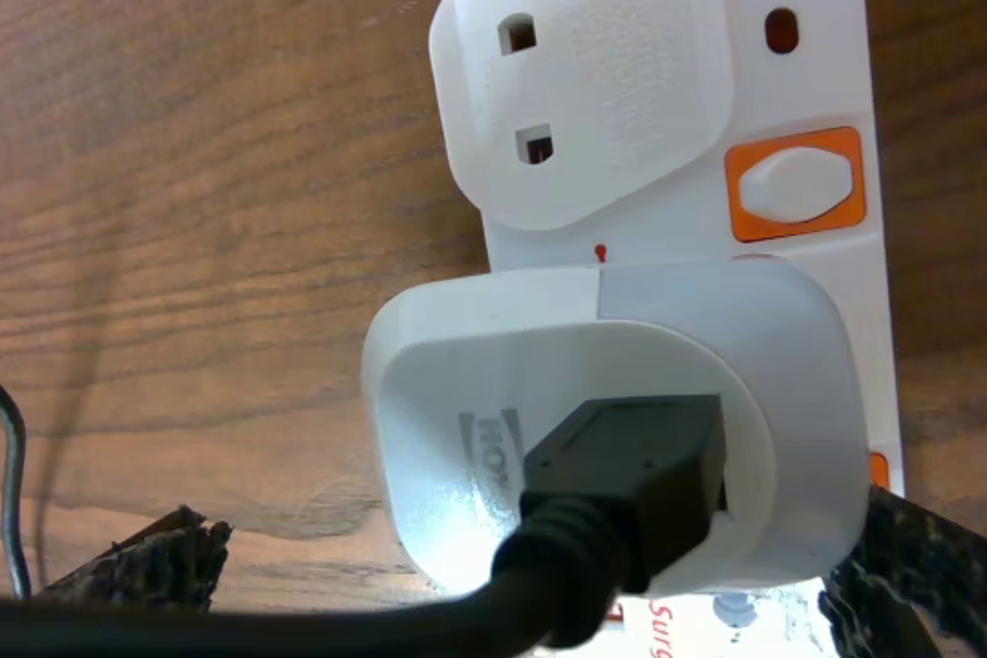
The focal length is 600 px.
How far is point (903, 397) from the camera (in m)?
0.11
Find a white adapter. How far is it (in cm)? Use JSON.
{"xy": [658, 127], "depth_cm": 9.3}
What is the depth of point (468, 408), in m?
0.08
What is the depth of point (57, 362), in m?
0.19
